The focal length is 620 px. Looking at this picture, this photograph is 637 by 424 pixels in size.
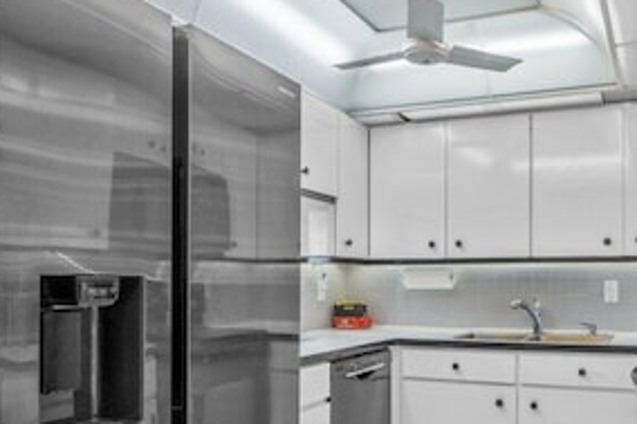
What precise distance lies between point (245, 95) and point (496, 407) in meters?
2.01

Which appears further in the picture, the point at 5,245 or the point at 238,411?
the point at 238,411

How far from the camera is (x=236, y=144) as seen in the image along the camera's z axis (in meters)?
1.78

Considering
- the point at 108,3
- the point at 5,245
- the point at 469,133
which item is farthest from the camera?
the point at 469,133

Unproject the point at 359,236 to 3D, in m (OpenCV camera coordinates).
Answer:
(0.27, 0.16, 3.74)

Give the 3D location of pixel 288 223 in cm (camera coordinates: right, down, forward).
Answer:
(-7, 4, 195)

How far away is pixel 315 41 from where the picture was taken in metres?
3.27

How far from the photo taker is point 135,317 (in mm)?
1497

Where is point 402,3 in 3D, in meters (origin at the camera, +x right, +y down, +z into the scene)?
(0.43, -0.99, 3.08)

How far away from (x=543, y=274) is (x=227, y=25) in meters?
2.13

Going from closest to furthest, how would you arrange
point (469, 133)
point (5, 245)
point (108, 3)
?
point (5, 245) → point (108, 3) → point (469, 133)

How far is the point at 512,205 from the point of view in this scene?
3.38 meters

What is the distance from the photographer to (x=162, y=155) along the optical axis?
1.58 m

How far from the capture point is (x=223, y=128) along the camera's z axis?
5.73ft

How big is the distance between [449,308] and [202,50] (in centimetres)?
254

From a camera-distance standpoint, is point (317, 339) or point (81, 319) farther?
point (317, 339)

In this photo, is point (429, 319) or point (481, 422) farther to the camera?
point (429, 319)

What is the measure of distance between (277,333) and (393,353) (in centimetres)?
151

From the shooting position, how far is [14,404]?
1230mm

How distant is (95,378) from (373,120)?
2.58 m

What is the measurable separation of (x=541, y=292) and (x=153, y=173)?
2622mm

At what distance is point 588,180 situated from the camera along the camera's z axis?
3182 mm

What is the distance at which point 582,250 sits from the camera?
3144 millimetres
